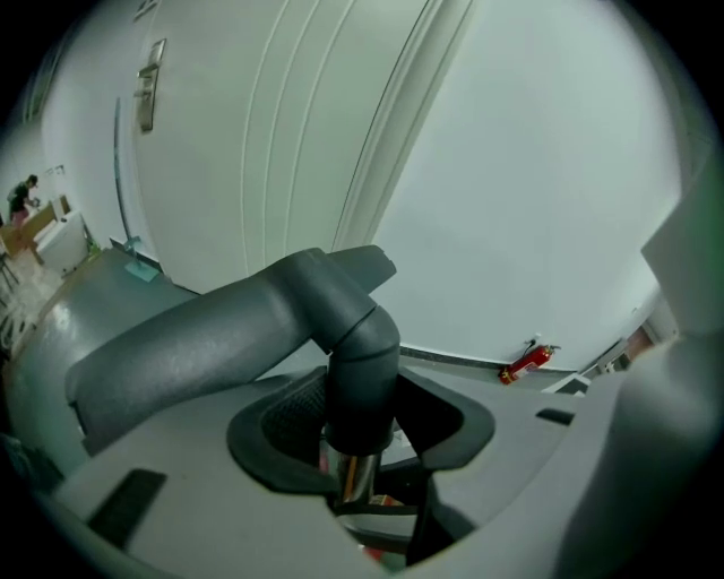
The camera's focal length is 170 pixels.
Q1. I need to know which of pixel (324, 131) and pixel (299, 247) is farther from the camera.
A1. pixel (299, 247)

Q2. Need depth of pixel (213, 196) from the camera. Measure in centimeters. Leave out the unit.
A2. 40.7

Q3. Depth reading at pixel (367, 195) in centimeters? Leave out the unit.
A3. 41.9

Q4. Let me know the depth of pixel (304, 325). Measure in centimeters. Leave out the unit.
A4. 9.0

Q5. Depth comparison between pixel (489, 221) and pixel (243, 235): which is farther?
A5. pixel (243, 235)

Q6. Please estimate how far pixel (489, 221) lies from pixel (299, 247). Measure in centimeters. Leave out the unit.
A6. 60.4

